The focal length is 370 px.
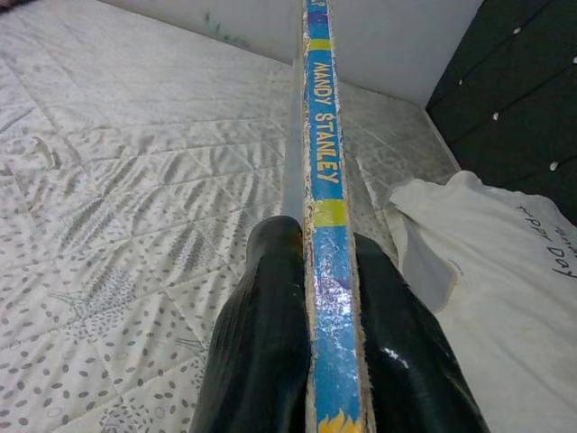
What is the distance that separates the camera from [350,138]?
100.2 cm

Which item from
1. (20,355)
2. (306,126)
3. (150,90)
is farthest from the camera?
(150,90)

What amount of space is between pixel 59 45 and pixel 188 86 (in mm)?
324

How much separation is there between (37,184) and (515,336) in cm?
67.0

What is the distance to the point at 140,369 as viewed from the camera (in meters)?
0.394

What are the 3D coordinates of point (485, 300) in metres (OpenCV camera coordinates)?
(0.238, 0.107, 0.445)

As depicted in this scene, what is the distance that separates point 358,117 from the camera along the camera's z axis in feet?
3.707

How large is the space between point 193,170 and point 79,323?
1.137ft

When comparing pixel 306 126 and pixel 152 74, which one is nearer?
pixel 306 126

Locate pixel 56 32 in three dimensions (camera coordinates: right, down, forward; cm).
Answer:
(-61.5, -47.6, 96.1)

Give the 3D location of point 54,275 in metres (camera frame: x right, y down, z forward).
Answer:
(-0.289, 0.076, 0.446)

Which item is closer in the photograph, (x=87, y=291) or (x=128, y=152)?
(x=87, y=291)

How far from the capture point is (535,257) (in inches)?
19.25

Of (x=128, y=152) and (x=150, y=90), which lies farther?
(x=150, y=90)

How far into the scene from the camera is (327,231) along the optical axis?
0.224 ft

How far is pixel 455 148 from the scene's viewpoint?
43.09 inches

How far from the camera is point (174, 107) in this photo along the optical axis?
839mm

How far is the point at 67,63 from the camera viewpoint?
33.55 inches

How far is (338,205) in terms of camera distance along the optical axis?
72 millimetres

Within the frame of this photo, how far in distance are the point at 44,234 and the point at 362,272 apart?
539mm

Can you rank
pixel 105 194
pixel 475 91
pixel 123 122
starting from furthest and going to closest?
pixel 475 91, pixel 123 122, pixel 105 194

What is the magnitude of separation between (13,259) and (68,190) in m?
0.142

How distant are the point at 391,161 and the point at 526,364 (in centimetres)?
65.9
